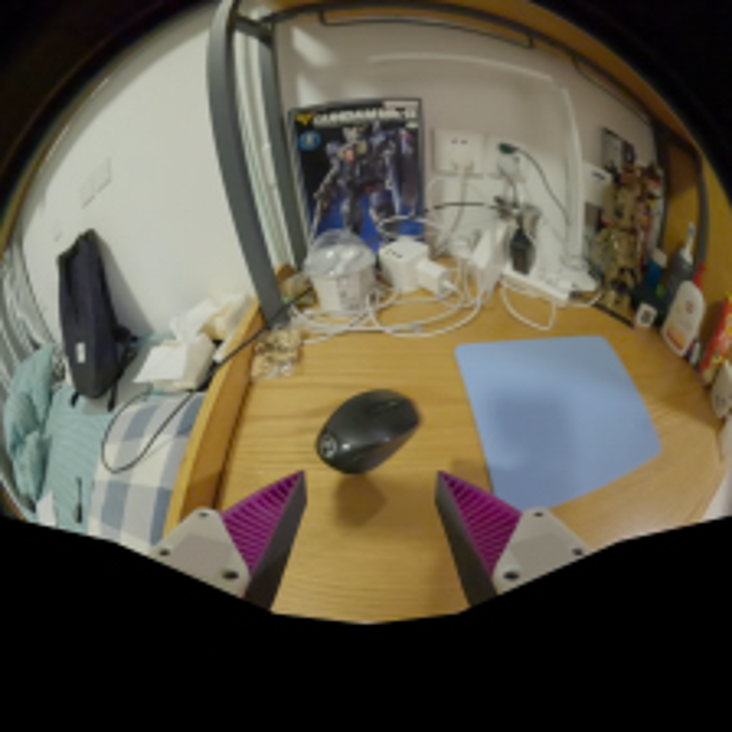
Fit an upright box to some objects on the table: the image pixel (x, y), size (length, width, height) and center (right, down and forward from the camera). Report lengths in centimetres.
1. black computer mouse: [370, 426], [9.3, 5.6, 3.6], [0.3, 6.2, 25.5] cm

